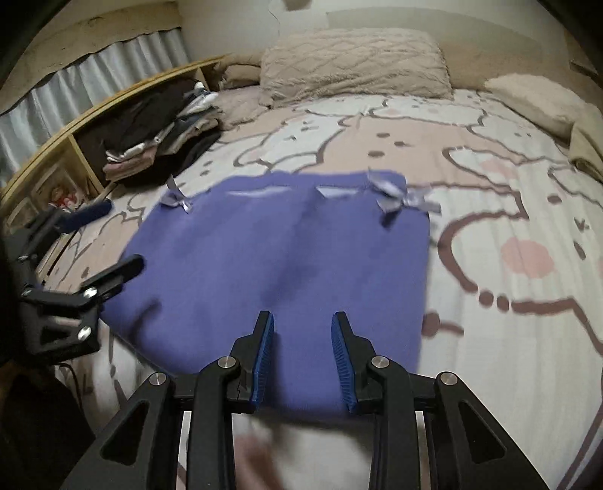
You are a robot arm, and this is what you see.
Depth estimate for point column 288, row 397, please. 0.105 metres.
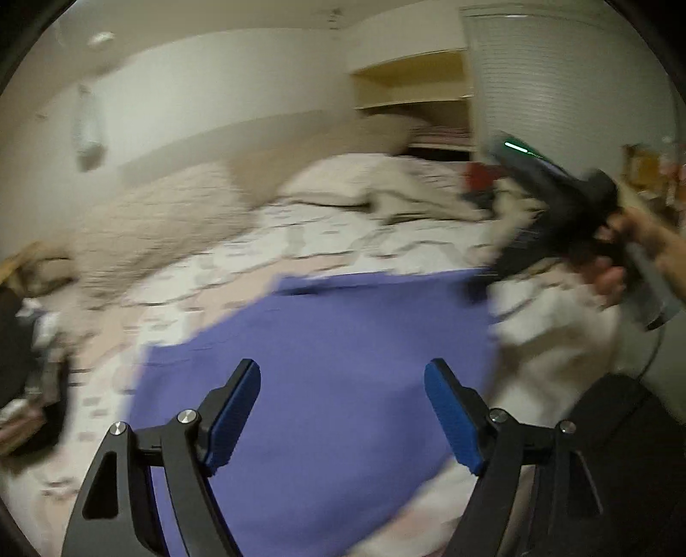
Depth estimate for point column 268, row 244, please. 0.666 metres.
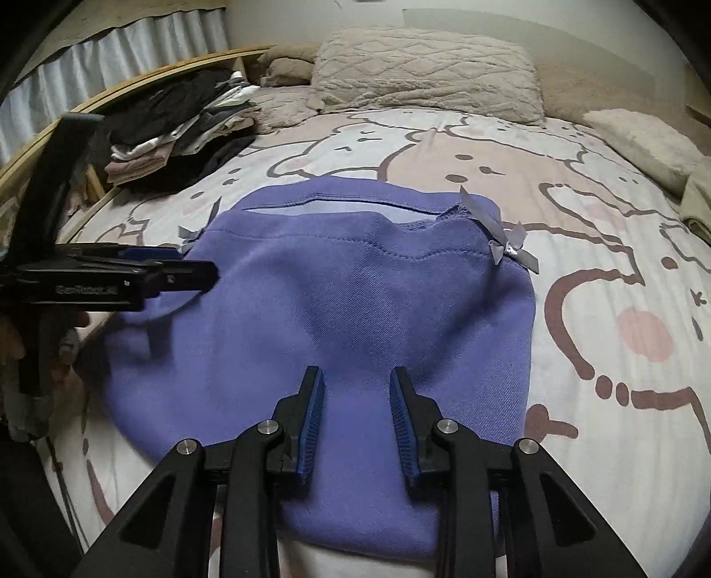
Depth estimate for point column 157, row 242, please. 0.257 metres.
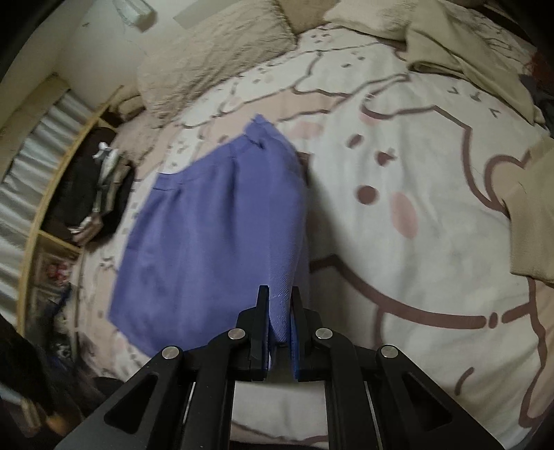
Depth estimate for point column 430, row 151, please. 0.186 metres.
